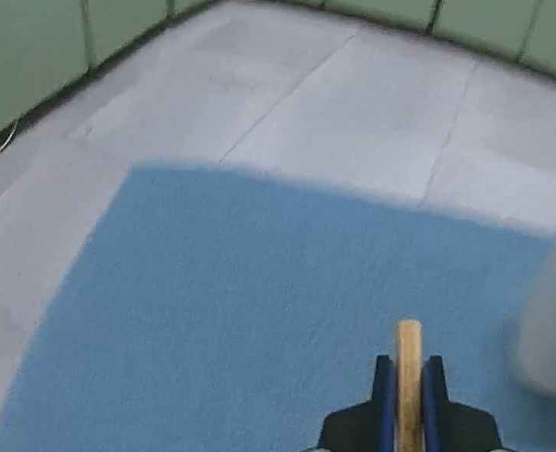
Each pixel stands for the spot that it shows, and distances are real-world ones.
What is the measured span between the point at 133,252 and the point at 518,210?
1.034 meters

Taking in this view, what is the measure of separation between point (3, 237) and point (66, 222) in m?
0.175

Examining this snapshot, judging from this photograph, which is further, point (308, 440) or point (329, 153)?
point (329, 153)

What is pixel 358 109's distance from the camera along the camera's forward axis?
135.5 centimetres

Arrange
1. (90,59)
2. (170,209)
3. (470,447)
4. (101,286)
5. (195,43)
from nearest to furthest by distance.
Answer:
(470,447), (101,286), (170,209), (90,59), (195,43)

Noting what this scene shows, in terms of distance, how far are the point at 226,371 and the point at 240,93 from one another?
1.261m

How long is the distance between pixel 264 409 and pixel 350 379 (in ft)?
0.150

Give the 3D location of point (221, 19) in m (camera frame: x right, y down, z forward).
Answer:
(-0.272, -0.840, 1.829)

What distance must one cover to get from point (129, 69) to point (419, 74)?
1.000 m

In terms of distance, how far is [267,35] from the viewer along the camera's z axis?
1.710 metres

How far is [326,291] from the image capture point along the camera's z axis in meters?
0.262

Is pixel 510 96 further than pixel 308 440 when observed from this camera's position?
Yes

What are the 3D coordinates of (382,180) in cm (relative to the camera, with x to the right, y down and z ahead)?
(25.2, -11.1, 112.7)

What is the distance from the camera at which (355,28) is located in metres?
1.799

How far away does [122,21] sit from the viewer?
1.479m

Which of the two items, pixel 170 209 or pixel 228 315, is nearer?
pixel 228 315

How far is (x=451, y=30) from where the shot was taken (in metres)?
1.687

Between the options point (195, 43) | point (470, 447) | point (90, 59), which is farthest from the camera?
point (195, 43)

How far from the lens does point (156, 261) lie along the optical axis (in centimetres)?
27.9

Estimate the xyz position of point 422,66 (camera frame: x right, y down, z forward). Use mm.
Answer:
(494, -580, 1580)

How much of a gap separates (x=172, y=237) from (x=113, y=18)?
56.39 inches

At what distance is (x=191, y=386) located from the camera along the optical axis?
224 mm

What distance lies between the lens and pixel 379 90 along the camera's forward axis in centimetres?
143.9
